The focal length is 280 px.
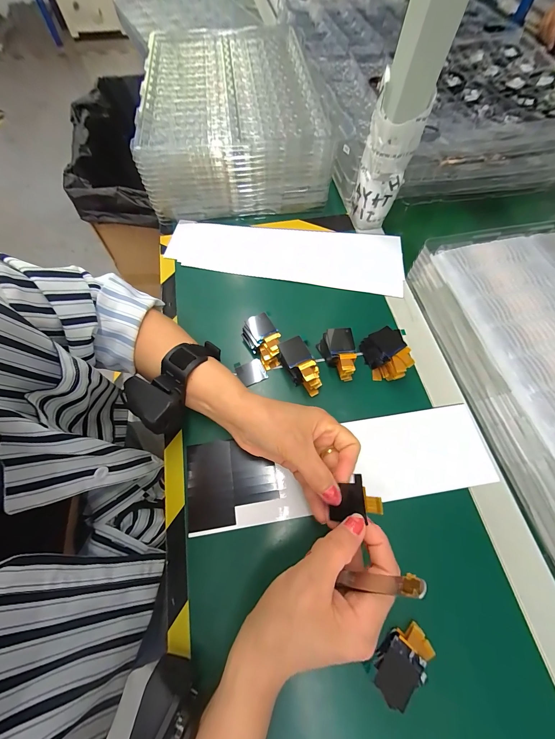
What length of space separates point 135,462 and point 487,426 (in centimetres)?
38.0

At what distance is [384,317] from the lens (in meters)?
0.385

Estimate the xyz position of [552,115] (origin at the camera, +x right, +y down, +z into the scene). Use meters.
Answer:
(0.414, -0.382, 0.418)

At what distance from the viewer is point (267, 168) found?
0.382 m

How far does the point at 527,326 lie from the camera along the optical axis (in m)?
0.298

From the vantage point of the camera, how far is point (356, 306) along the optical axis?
1.279 ft

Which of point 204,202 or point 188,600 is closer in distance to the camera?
point 188,600

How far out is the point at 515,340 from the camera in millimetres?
289

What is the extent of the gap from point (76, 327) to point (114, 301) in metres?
0.049

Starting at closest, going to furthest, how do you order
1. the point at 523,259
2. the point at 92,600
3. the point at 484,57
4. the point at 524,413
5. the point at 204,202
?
1. the point at 92,600
2. the point at 524,413
3. the point at 523,259
4. the point at 204,202
5. the point at 484,57

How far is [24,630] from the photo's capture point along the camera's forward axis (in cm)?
18.2

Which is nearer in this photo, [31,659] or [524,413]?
[31,659]

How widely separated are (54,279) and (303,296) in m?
0.279

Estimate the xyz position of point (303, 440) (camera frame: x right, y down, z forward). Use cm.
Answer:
(2.0, 5.6, 22.1)

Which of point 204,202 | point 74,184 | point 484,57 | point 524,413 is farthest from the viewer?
point 74,184

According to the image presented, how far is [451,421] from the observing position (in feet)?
1.022

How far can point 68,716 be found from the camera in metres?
0.180

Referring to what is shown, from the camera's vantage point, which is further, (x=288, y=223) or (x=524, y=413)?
(x=288, y=223)

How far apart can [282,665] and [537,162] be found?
0.710 metres

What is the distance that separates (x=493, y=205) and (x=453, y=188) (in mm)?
147

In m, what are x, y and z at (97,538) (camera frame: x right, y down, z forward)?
(-0.184, 0.173, 0.284)

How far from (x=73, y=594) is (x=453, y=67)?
929mm

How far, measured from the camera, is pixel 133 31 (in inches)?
26.83
